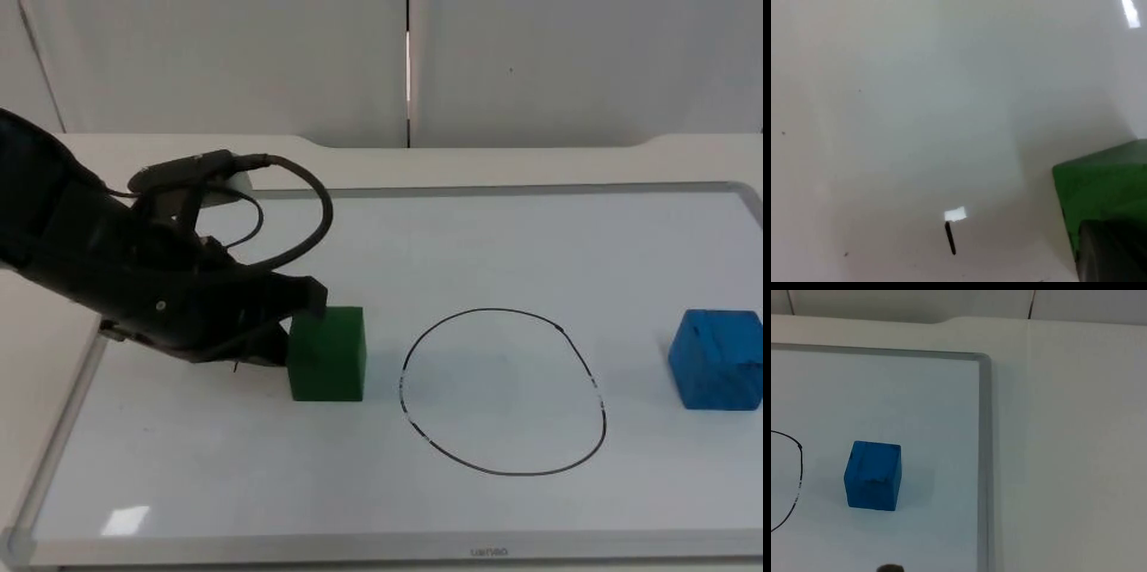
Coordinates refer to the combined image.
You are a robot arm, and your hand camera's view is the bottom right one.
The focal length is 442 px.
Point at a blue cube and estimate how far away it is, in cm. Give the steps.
Pixel: (873, 475)
Endpoints: (869, 509), (876, 443)
Size in pixels = sqrt((876 - 869)^2 + (509 - 443)^2) = 66 px
True size: about 6.9 cm
Distance from the camera = focal length * true size / size in pixels = 442 * 6.9 / 66 = 46.2 cm
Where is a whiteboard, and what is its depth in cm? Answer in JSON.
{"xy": [910, 383], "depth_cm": 59.5}
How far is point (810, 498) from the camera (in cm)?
47.0
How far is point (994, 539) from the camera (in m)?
0.441
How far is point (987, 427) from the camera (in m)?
0.541
